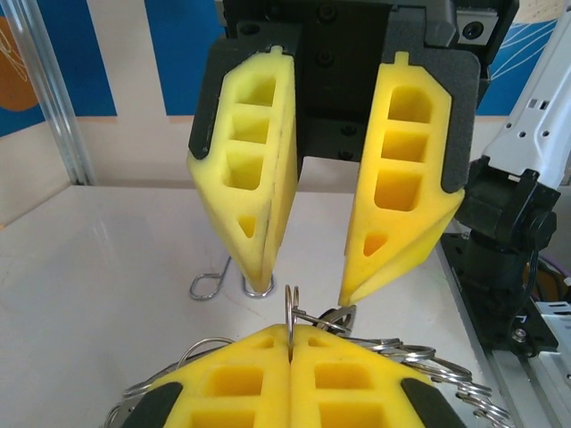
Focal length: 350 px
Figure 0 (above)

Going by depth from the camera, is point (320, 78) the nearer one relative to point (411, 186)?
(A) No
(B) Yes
(A) No
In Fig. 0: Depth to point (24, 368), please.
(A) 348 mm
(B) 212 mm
(A) 348 mm
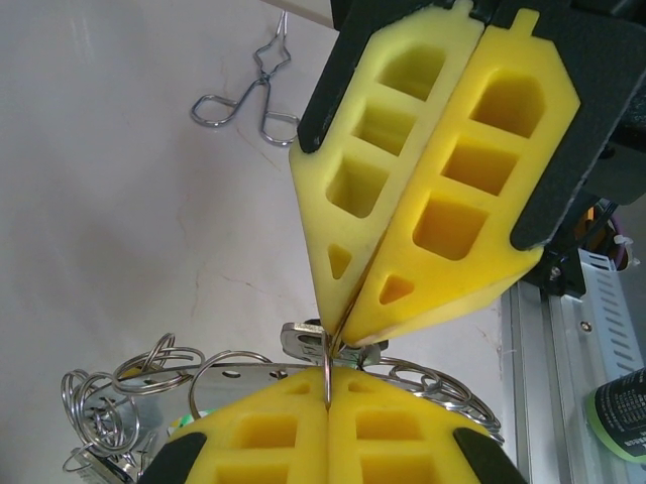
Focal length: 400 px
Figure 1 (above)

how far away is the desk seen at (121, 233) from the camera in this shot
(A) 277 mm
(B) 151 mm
(A) 277 mm
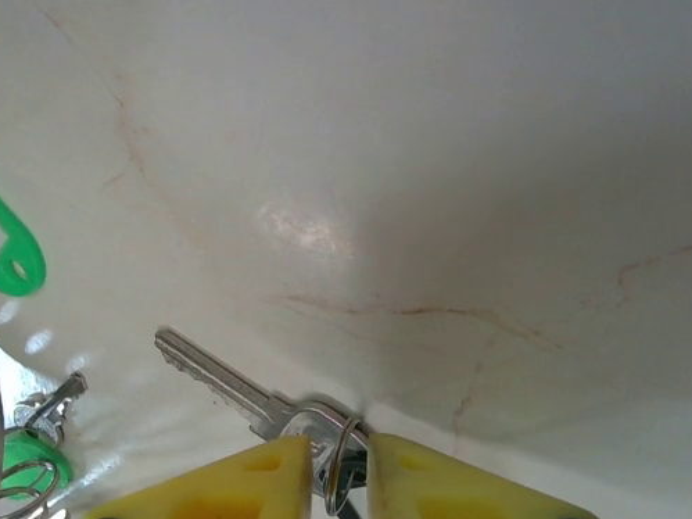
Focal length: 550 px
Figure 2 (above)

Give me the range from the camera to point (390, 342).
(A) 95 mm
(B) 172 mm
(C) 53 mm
(A) 95 mm
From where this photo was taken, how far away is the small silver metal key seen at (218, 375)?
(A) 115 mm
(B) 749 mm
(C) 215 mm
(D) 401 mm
(A) 115 mm
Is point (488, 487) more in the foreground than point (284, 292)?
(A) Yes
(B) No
(A) Yes
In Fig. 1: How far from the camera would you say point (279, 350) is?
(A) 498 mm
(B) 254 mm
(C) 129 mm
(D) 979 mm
(B) 254 mm
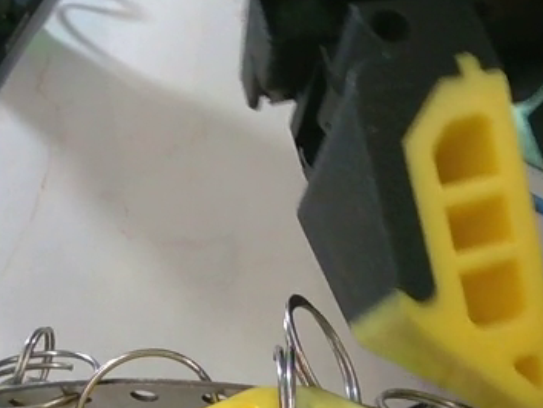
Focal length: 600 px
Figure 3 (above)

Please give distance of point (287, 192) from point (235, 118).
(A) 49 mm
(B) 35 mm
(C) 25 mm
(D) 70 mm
(D) 70 mm
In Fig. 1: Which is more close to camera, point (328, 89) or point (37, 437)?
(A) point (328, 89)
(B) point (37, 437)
(A) point (328, 89)
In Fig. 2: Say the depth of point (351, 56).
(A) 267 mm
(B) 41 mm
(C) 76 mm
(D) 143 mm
(C) 76 mm
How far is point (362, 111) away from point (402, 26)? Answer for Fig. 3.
19 mm
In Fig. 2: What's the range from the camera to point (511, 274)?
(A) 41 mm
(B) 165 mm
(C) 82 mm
(C) 82 mm
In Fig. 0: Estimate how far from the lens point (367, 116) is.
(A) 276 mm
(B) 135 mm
(B) 135 mm
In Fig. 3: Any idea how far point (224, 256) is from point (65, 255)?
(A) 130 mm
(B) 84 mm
(B) 84 mm
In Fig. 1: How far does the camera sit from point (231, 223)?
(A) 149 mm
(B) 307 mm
(B) 307 mm
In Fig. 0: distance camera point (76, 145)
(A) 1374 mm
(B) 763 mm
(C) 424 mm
(B) 763 mm
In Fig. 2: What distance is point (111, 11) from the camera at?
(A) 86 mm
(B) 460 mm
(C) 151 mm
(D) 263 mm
(A) 86 mm
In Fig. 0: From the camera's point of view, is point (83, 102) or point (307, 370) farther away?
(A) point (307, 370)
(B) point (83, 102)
(B) point (83, 102)
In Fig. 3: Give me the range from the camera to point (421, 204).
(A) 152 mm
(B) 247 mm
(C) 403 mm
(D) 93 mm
(D) 93 mm
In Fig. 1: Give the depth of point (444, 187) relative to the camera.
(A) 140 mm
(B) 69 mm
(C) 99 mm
(B) 69 mm
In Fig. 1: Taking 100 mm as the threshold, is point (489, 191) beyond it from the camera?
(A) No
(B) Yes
(A) No
